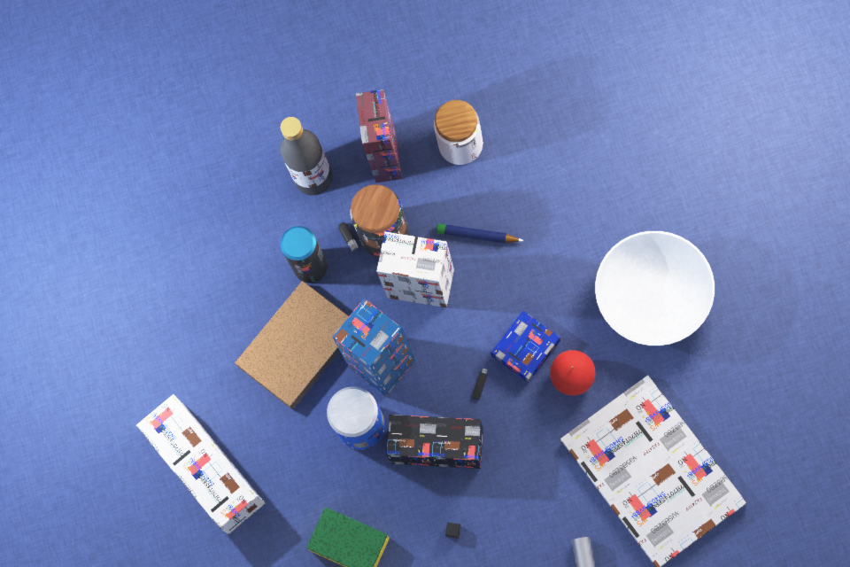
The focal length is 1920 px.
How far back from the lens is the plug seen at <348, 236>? I'd say 2.94 metres.
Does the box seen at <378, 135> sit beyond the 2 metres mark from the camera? Yes
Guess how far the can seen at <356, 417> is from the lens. 2.77 metres.
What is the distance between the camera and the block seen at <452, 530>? The depth is 2.81 metres.
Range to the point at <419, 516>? Approximately 2.84 metres.
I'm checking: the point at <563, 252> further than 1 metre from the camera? Yes
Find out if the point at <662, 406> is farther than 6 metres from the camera No
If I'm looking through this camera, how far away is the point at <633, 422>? The point at <633, 422> sits about 2.83 metres away.
